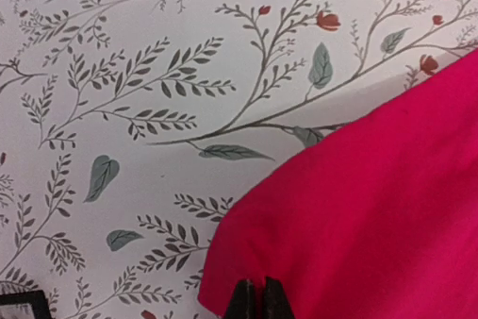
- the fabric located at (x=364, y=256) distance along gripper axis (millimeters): 35
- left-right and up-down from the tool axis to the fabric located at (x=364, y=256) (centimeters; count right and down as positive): [+4.9, +2.4]
